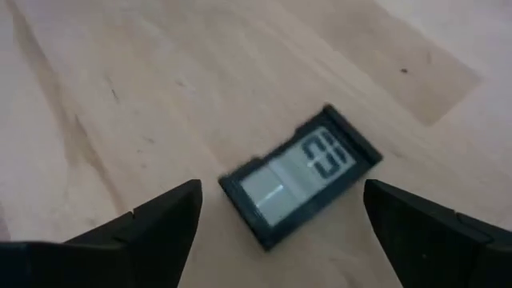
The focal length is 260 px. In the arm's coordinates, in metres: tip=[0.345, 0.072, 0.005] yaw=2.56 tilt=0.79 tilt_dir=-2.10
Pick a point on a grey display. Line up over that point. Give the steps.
Grey display: pixel (300, 173)
Going straight down, the gripper lands at: (282, 189)
Error right in the picture ~ 0.009 m
Error up in the picture ~ 0.007 m
Picture right, in the arm's axes = (cos(yaw), sin(yaw)) = (cos(2.56), sin(2.56)) = (-0.836, 0.549)
Picture up, in the arm's axes = (-sin(yaw), cos(yaw)) = (-0.549, -0.836)
Move = error right * picture right + error up * picture up = 0.009 * (-0.836, 0.549) + 0.007 * (-0.549, -0.836) = (-0.011, -0.001) m
Target = tip + move = (0.345, 0.072) + (-0.011, -0.001) = (0.334, 0.071) m
Distance to move = sqrt((-0.011)**2 + (-0.001)**2) = 0.011 m
Lined up before the move (within 0.02 m)? 0.011 < 0.02, so yes
